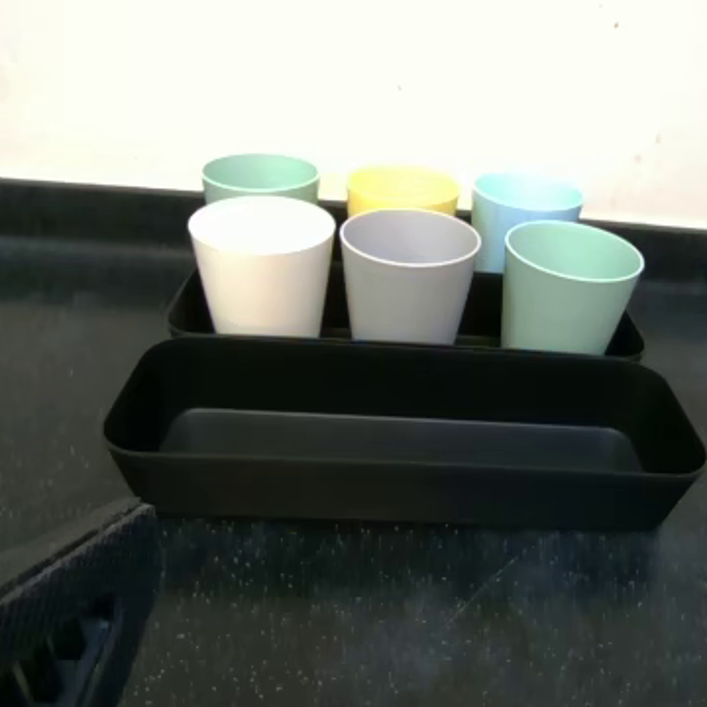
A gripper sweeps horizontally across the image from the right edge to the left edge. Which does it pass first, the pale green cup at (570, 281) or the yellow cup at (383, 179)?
the pale green cup
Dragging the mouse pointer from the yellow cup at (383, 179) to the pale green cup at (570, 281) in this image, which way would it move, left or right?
right
